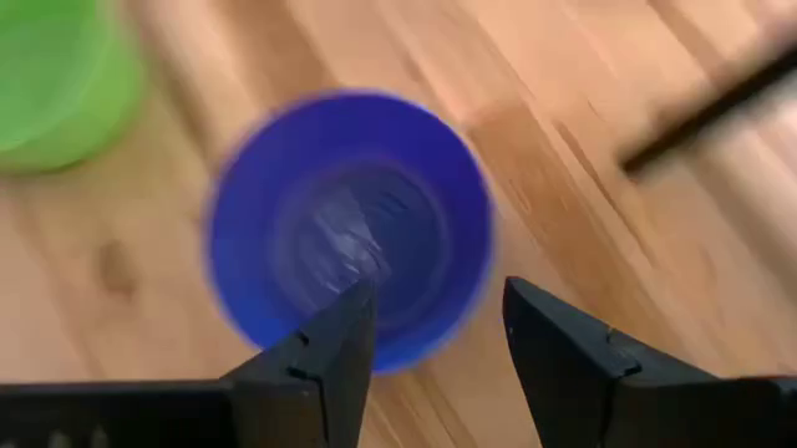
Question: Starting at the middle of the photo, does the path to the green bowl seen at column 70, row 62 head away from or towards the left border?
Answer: towards

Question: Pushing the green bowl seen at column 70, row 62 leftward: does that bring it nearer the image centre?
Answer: no

